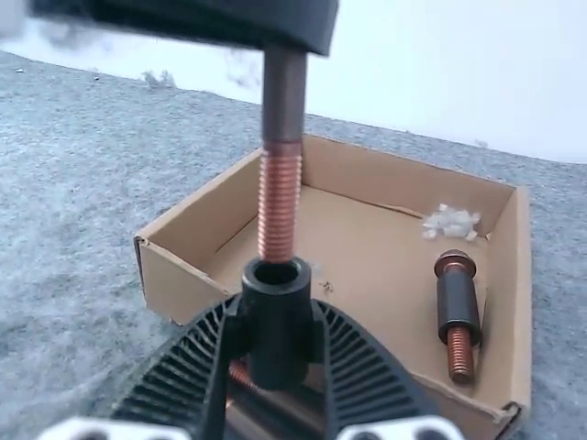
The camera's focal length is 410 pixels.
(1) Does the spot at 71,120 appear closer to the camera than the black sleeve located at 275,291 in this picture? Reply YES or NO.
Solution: NO.
